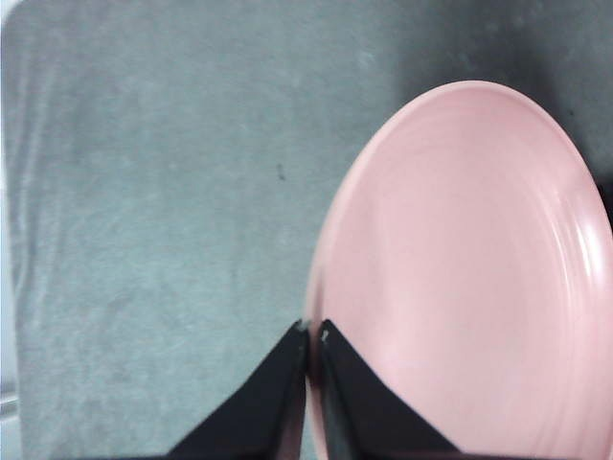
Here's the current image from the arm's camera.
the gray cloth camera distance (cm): 44
